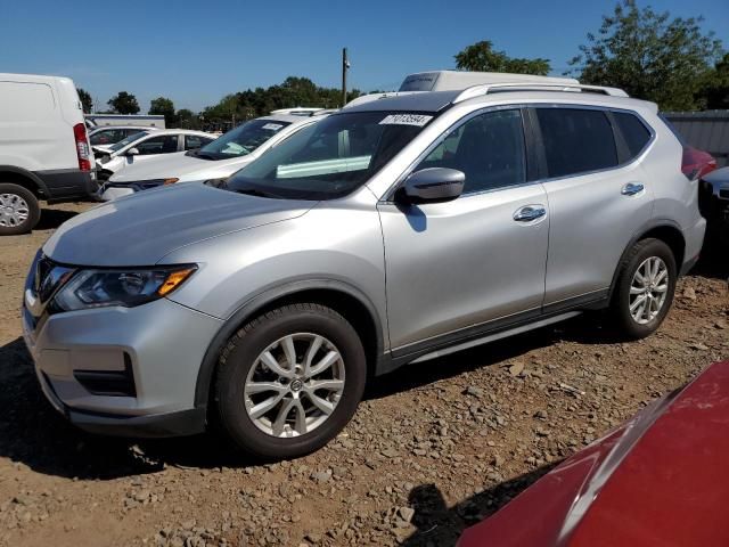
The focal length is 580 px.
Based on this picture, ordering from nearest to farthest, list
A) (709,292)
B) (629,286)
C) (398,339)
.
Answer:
1. (398,339)
2. (629,286)
3. (709,292)

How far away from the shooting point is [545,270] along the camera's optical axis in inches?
133

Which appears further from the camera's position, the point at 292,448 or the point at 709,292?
the point at 709,292

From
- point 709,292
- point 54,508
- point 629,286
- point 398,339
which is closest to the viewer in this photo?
point 54,508

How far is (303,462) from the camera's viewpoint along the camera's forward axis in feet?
9.04

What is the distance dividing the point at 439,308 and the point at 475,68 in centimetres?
2521

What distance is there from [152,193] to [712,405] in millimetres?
3014

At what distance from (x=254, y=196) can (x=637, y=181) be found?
2487 mm

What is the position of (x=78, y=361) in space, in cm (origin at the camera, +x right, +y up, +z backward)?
(-117, -36, -237)

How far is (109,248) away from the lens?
250 centimetres

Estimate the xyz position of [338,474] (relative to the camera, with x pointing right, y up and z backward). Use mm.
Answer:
(-118, -929, -2672)

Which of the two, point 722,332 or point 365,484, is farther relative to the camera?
point 722,332

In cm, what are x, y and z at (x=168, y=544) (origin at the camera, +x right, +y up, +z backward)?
(-76, -105, -224)

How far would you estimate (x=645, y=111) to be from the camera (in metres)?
4.05

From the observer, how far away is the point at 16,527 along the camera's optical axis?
2.32 meters

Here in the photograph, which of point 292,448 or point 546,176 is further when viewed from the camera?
point 546,176

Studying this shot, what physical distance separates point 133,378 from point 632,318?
328cm

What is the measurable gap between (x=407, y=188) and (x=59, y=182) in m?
7.32

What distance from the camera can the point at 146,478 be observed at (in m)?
2.63

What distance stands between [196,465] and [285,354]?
0.71m

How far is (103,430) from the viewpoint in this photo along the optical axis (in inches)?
93.4

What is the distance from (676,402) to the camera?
1560 mm

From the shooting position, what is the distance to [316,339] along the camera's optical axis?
2.64 m
